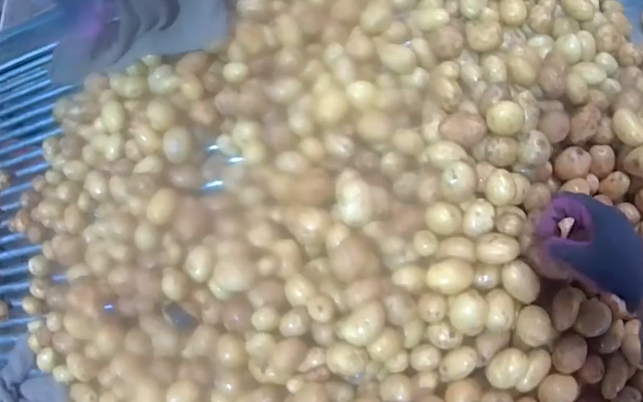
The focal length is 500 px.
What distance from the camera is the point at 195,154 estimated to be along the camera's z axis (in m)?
0.677

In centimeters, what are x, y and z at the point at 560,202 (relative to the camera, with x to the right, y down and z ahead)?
(23.0, 0.6, 44.4)

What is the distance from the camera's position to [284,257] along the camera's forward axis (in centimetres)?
57.8

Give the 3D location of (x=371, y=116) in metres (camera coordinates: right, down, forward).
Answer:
(0.063, -0.106, 0.614)

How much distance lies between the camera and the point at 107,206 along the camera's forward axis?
2.295 feet

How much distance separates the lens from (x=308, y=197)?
0.599m

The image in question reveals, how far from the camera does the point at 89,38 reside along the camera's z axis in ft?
2.272

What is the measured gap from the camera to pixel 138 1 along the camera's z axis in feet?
2.098

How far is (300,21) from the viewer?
2.293ft

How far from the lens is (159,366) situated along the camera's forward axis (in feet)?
1.904

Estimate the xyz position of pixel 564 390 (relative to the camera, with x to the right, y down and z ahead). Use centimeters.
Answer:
(25.5, 21.6, 46.9)

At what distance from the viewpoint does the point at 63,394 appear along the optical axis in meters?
0.624
